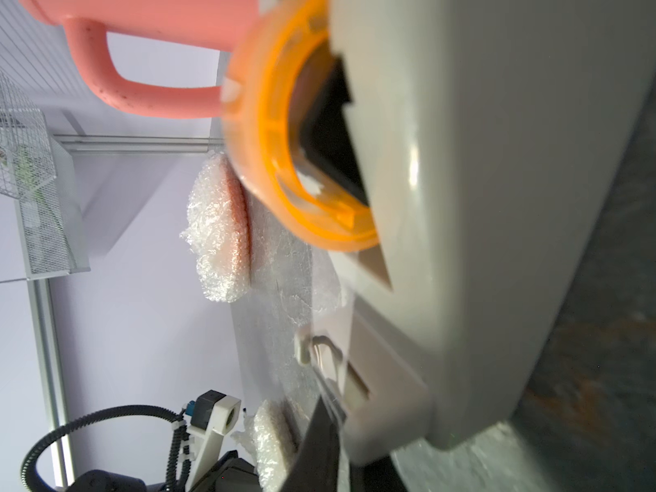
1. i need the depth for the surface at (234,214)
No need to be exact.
Depth: 0.33 m.
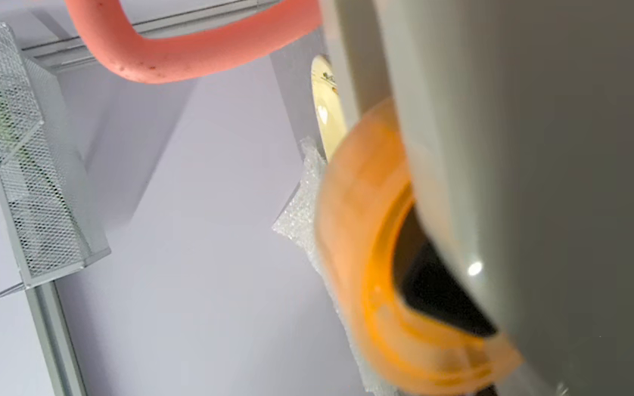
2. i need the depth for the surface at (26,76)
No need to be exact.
Depth: 0.65 m.
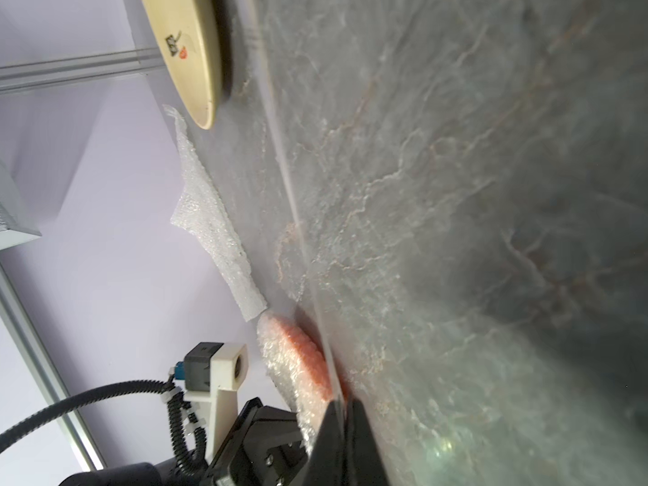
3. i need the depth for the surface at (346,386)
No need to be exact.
Depth: 0.22 m.
